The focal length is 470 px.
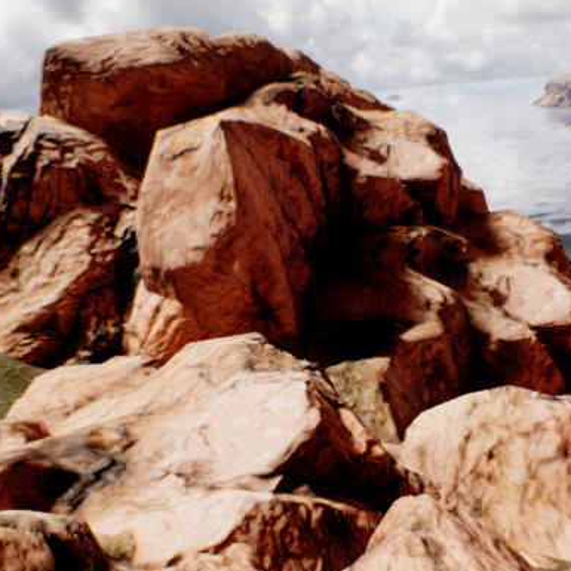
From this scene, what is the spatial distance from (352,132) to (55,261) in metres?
25.9

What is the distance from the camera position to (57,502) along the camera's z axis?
40.9 ft

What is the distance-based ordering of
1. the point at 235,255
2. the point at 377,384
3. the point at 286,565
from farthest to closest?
1. the point at 235,255
2. the point at 377,384
3. the point at 286,565

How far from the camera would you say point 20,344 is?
28896mm

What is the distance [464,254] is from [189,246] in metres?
22.6

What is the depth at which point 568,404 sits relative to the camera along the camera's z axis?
54.7 feet

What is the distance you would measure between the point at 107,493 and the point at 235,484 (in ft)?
11.4

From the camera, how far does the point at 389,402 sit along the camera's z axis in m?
19.6

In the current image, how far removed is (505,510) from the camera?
14728 mm

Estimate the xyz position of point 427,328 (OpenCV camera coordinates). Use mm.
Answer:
(8355, 2553, 26821)

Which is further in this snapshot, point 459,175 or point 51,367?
point 459,175

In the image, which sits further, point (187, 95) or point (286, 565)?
point (187, 95)

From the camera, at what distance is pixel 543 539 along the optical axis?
1368cm

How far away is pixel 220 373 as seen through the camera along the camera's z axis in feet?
56.6

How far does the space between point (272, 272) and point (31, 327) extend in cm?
1515

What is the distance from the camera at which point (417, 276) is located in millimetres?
32317

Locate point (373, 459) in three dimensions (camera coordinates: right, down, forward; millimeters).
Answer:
(2835, 5618, 14537)

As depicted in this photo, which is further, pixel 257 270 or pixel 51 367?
pixel 51 367

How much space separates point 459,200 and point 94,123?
116 feet

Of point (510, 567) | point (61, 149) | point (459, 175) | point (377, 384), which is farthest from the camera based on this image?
point (459, 175)

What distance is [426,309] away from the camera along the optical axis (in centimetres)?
2906

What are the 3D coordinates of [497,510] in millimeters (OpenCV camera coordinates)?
(7292, 7749, 14800)

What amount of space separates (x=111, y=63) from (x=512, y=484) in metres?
35.6
